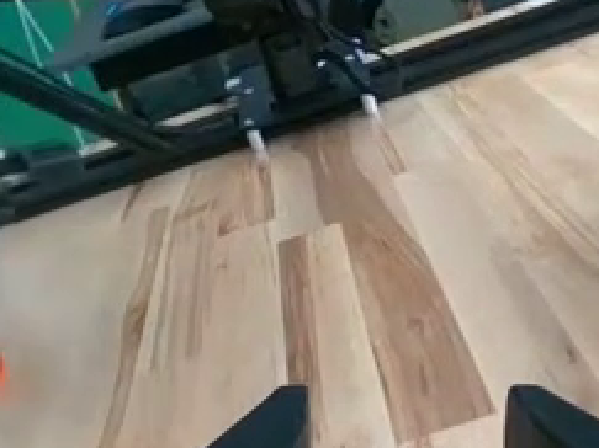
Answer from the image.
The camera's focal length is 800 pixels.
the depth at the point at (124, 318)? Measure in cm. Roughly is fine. roughly 51 cm
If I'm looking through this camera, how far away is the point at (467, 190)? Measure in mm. roughly 515 mm
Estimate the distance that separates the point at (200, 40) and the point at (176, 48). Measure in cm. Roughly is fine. roughly 3 cm
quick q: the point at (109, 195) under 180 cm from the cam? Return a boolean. true
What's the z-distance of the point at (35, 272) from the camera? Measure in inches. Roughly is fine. roughly 25 in
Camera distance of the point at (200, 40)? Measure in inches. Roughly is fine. roughly 44 in
